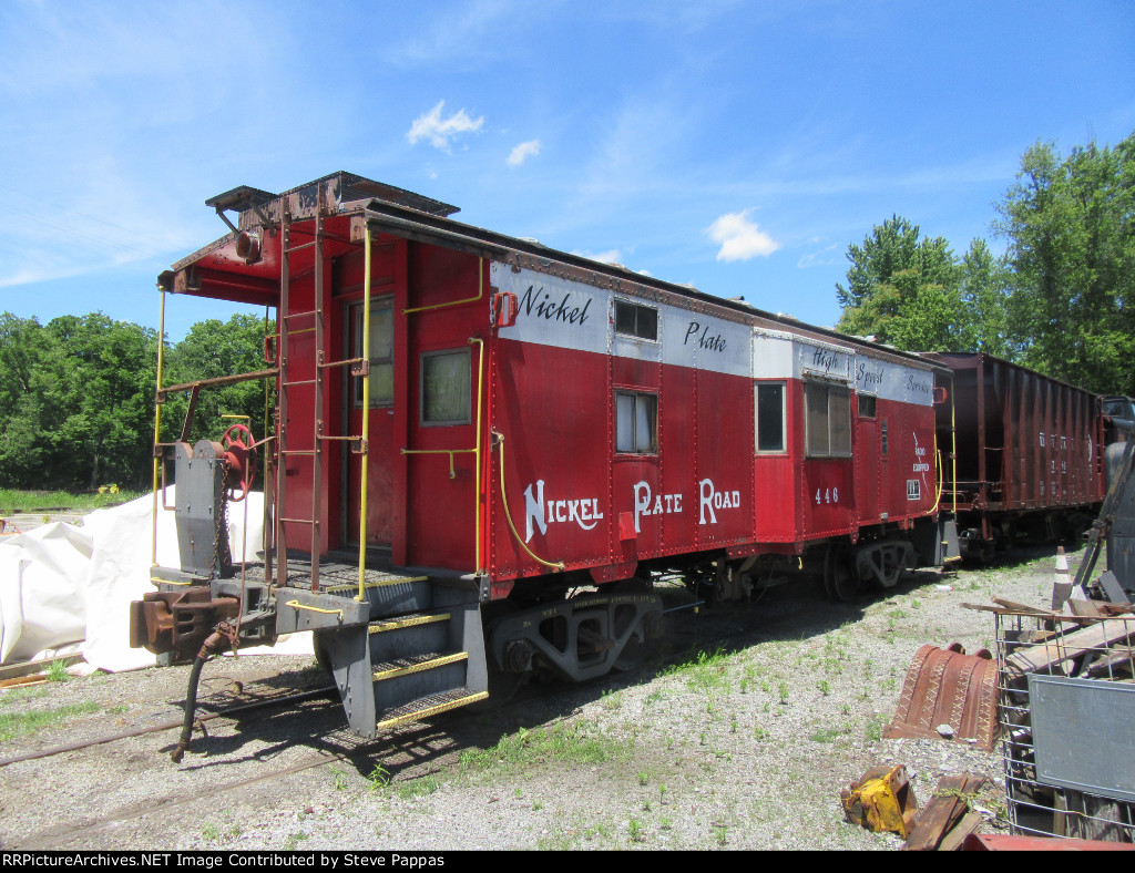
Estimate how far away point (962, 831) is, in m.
3.825
